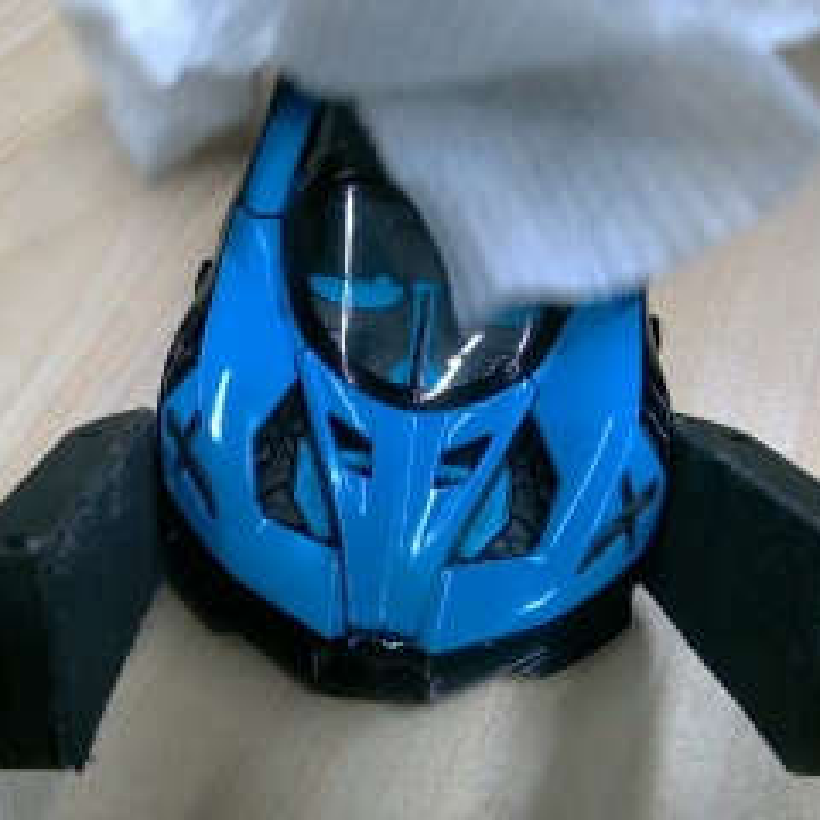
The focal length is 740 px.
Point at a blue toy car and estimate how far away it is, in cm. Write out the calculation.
Location: (411, 483)
Edges: (179, 332), (651, 531)
Size in pixels = √((651 − 179)² + (531 − 332)²) = 512 px
Physical size ≈ 5.9 cm
Depth = focal length × physical size ÷ size in pixels = 740 × 5.9 ÷ 512 = 8.5 cm
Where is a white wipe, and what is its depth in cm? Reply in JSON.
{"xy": [599, 128], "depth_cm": 8.9}
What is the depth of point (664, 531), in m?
0.087
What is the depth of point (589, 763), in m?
0.096
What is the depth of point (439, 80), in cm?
9.4
